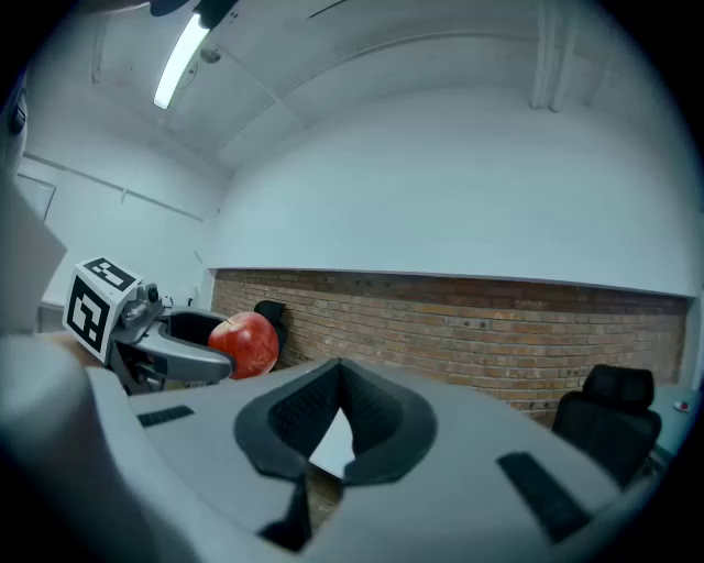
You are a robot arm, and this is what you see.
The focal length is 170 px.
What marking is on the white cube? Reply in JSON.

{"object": "white cube", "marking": "black-and-white square fiducial patterns"}

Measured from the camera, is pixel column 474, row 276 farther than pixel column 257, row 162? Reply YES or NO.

NO

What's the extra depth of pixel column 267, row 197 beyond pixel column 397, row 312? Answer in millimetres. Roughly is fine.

approx. 499mm

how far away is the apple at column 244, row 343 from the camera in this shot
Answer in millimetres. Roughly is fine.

approx. 145mm

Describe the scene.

A wrist or hand-held gripper camera looks out over an indoor room with white upper walls and a brick lower wall. On the left, another gripper with a black-and-white marker cube attached is next to a red apple. Black office chairs stand in the background, and a bright tube light hangs from the ceiling.

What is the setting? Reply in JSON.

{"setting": "indoor room", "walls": "white above, brick below"}

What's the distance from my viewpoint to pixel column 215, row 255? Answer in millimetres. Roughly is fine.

approx. 1751mm

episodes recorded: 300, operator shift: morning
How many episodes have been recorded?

300 episodes

